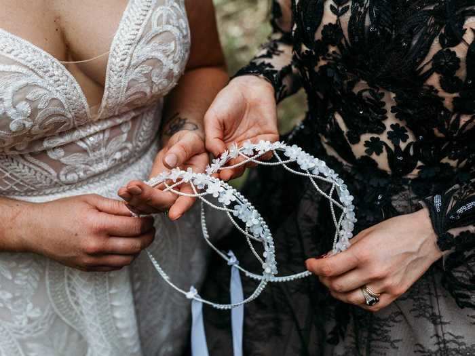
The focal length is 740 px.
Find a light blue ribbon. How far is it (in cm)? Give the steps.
Position in the image: (197, 326)
Edges: (193, 287), (200, 355)
Size in pixels = √((200 − 193)² + (355 − 287)²) = 68 px
True size ≈ 7.5 cm
Distance = focal length × true size / size in pixels = 740 × 7.5 / 68 = 81.6 cm
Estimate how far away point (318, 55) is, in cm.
72.2
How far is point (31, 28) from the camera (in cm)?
65.3
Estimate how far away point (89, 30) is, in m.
0.68
